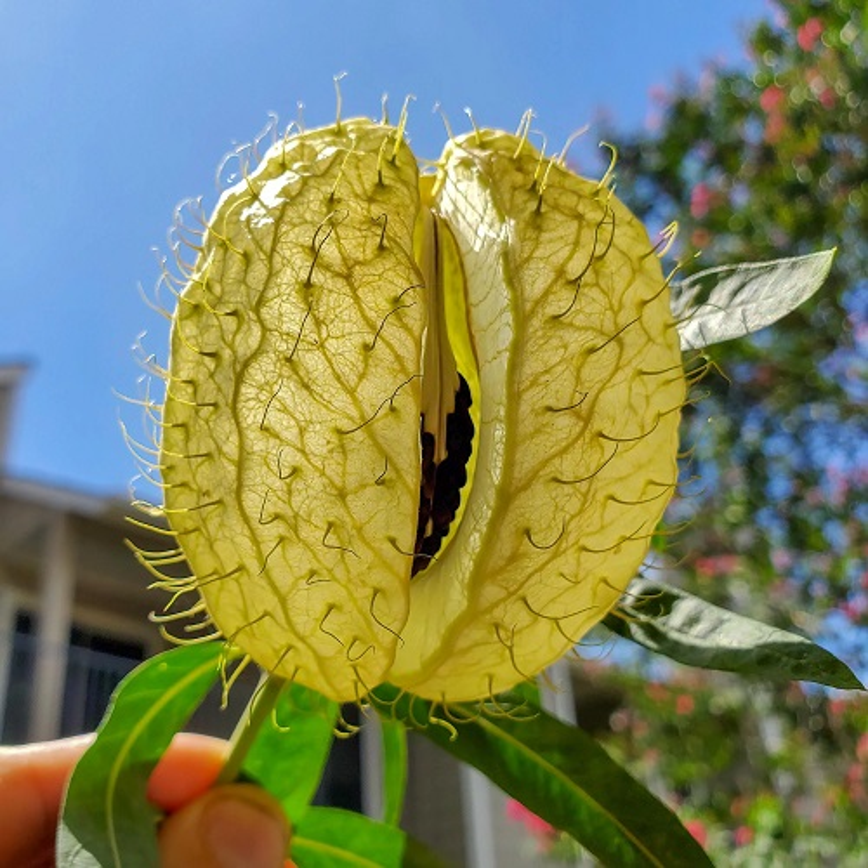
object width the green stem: 0.3 centimeters
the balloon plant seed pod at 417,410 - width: 6.1 centimeters
